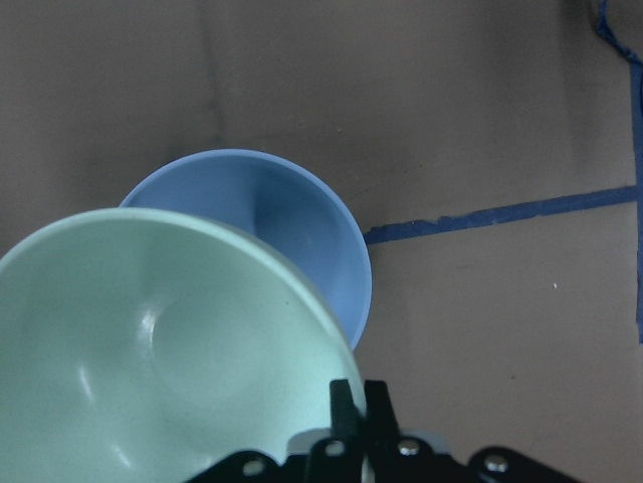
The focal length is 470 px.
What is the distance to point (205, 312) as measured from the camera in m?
0.185

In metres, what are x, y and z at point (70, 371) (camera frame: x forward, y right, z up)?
(0.174, -0.095, -0.049)

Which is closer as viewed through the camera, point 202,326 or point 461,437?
point 202,326

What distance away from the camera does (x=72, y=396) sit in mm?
175

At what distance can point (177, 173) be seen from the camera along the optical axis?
22.7 centimetres

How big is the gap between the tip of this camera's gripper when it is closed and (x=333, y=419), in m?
0.031

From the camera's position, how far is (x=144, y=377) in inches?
7.40

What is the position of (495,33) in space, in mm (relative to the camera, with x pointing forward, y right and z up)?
(272, 100, 121)

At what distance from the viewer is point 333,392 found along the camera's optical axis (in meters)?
0.147

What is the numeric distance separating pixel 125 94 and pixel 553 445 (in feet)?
1.166

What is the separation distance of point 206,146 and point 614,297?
0.276 metres

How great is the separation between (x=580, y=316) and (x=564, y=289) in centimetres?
2.2

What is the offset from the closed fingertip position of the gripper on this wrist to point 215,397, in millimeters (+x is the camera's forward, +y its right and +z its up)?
(31, -56, -6)

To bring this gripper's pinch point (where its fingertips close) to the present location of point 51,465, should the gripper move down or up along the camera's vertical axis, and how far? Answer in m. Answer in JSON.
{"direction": "down", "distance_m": 0.023}

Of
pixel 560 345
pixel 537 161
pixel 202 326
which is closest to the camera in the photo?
pixel 202 326

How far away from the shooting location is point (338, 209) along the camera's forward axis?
236mm

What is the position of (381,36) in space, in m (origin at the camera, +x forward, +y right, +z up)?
(0.269, 0.033, 0.118)

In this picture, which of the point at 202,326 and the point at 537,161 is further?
the point at 537,161

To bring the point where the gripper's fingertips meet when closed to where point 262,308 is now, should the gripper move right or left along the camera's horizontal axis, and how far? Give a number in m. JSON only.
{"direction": "left", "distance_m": 0.035}

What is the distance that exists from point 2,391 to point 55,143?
161 millimetres

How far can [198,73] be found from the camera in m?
0.267

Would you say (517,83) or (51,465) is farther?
(517,83)

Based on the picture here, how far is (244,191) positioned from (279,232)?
0.033 metres

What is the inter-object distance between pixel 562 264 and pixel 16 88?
0.343 metres

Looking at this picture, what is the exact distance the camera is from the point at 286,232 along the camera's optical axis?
27.5cm

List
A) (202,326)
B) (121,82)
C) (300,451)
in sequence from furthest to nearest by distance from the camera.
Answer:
1. (121,82)
2. (202,326)
3. (300,451)

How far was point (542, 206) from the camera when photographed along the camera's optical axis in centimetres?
29.1
